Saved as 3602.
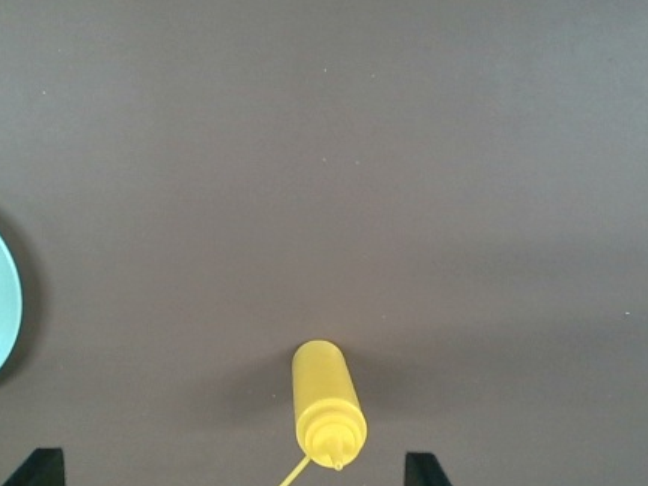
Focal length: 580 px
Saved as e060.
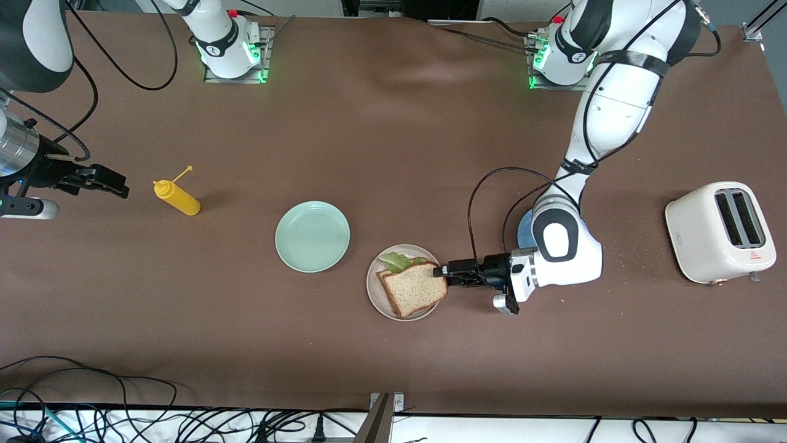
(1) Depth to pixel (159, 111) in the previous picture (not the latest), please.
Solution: The depth is 48.1cm.
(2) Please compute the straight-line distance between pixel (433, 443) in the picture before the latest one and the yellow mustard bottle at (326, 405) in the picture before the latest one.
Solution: They're about 19.4cm apart.
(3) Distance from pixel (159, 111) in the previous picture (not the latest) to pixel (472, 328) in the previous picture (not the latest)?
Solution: It's about 33.2cm.
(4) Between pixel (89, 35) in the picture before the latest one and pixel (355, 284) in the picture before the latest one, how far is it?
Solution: approx 30.9cm
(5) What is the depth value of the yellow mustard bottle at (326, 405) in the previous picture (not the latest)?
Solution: I'd estimate 39.4cm.
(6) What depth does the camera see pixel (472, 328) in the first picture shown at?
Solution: Approximately 52.7cm.
